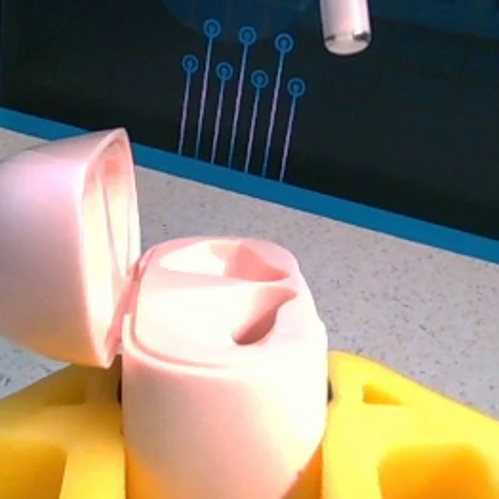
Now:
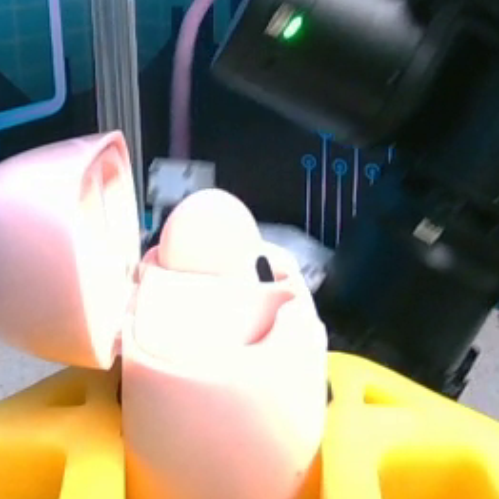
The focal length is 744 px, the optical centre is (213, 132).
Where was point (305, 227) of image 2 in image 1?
[180, 139]
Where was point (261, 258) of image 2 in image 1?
moved
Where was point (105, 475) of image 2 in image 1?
on the gripper
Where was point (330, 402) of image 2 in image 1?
on the gripper
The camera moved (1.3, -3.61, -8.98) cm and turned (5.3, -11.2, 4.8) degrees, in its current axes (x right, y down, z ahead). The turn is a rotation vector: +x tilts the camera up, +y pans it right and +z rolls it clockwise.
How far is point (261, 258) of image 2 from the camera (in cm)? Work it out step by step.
In image 1: it moved, so can't triangulate
Estimated depth: about 8.8 cm
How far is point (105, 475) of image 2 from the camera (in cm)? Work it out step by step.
In image 1: it moves with the camera, so can't triangulate
Estimated depth: about 6.8 cm
